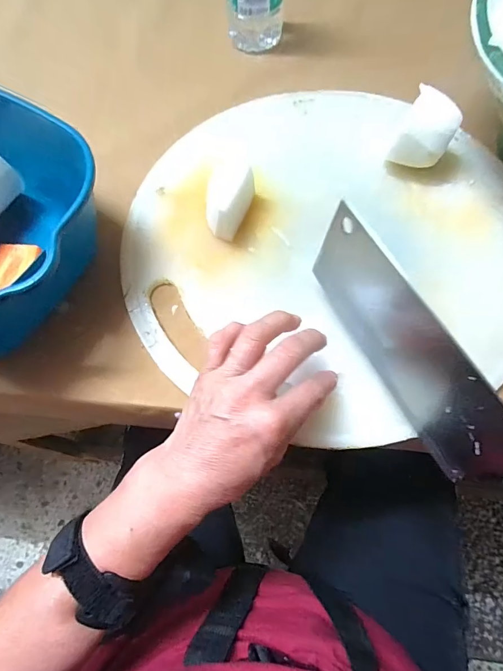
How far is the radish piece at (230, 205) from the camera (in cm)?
31.6
